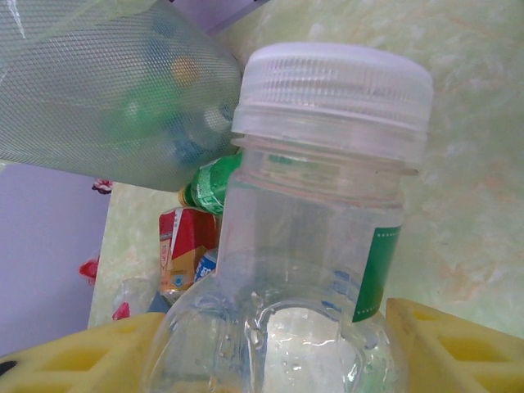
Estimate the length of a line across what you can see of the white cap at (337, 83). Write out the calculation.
Actual span ≈ 1.9 cm
Edges: (326, 147), (345, 45)
Span in the image = √((345 - 326)² + (147 - 45)²) = 104 px
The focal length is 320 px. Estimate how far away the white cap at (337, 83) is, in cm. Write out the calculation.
Depth = focal length × actual span / span in the image = 320 × 1.9 / 104 = 5.8 cm
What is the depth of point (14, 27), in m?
0.210
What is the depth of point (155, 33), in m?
0.298
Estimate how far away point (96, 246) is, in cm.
65.9
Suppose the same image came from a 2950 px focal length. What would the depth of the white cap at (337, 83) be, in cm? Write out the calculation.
Depth = focal length × actual span / span in the image = 2950 × 1.9 / 104 = 53.9 cm
